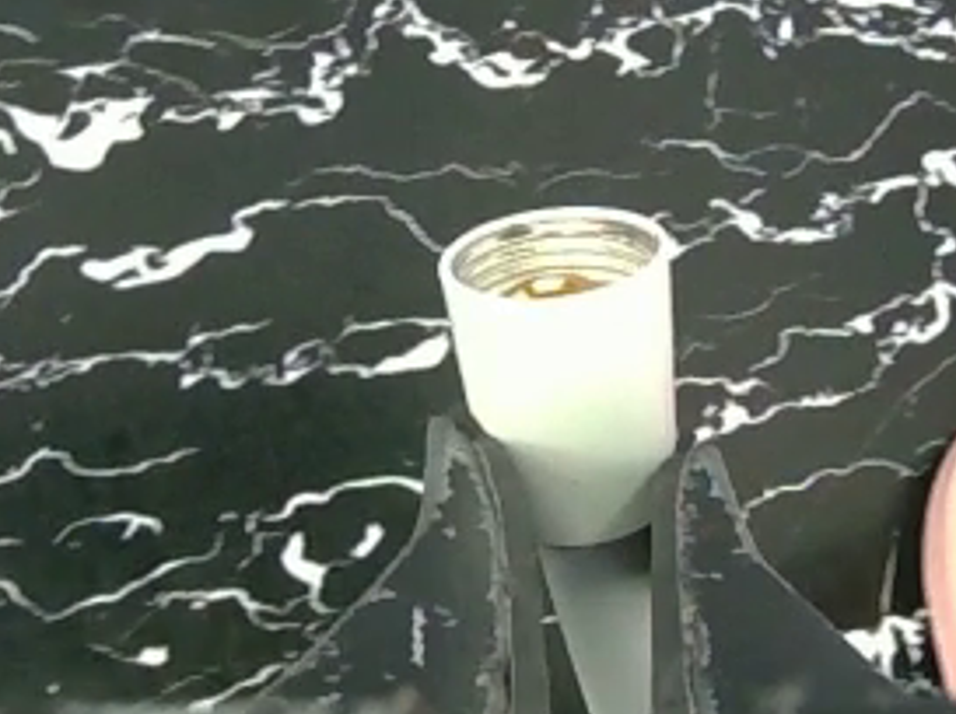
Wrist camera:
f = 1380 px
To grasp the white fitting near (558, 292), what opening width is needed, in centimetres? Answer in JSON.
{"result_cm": 2.1}
